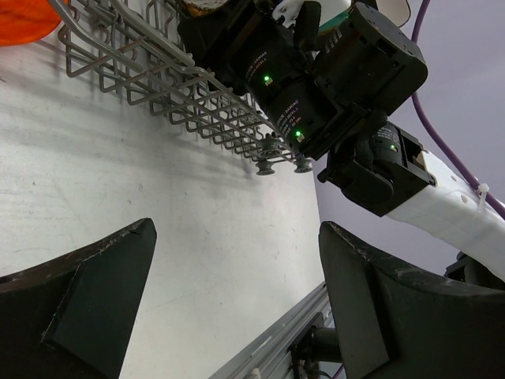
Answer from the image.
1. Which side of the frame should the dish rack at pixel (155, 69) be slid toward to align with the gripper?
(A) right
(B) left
(A)
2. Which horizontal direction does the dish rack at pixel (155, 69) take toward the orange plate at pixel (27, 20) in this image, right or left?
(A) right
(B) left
(B)
